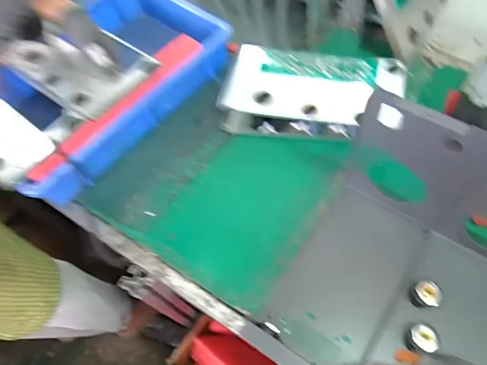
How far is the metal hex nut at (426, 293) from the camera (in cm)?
50.8
